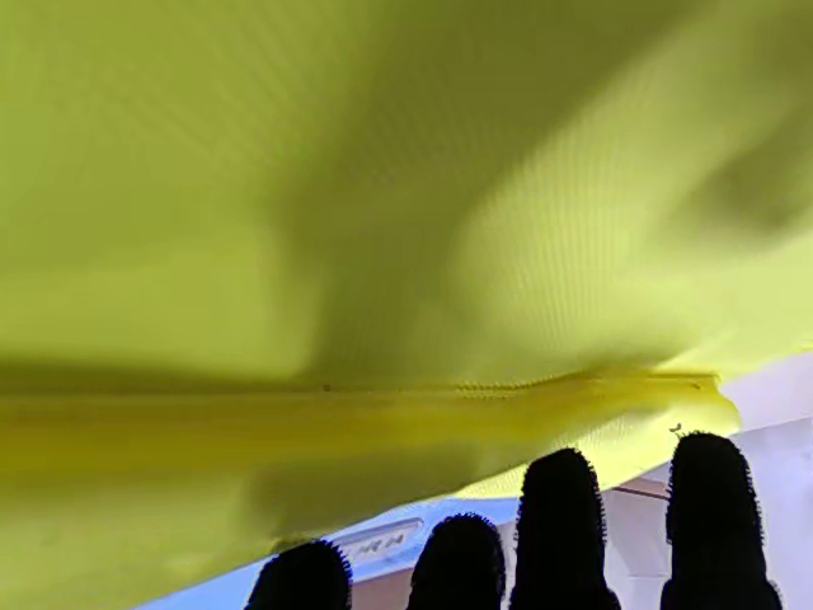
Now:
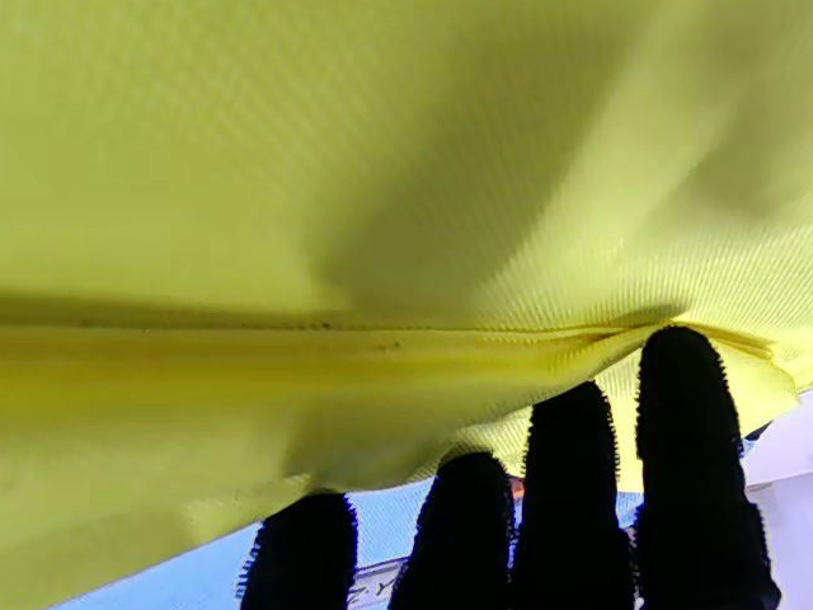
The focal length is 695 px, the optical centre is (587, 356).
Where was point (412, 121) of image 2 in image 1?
[417, 195]
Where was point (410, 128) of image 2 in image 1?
[416, 201]
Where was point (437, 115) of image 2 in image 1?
[438, 190]
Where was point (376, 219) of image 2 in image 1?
[380, 265]
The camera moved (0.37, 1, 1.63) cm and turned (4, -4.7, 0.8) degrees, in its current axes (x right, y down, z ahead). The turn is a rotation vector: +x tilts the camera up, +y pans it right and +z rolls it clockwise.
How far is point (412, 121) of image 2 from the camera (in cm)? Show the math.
In image 1: (417, 195)
Lens distortion: small
With the camera's turn undone = (417, 195) rotated by (-4, 4.7, -0.8) degrees = (476, 250)
Disparity in y = 250 - 121 = 129 px
Pixels from centre = 250 - 356 = -106 px
Depth = (focal length * move down - pixels from centre * move ahead) / disparity = (695 * 1 - (-106) * 1.63) / 129 = (695 - (-172.78)) / 129 = 867.78 / 129 = 6.7 cm
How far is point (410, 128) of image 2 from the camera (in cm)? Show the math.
In image 1: (416, 201)
Lens distortion: small
With the camera's turn undone = (416, 201) rotated by (-4, 4.7, -0.8) degrees = (475, 255)
Disparity in y = 255 - 128 = 127 px
Pixels from centre = 255 - 356 = -101 px
Depth = (focal length * move down - pixels from centre * move ahead) / disparity = (695 * 1 - (-101) * 1.63) / 127 = (695 - (-164.63)) / 127 = 859.63 / 127 = 6.8 cm
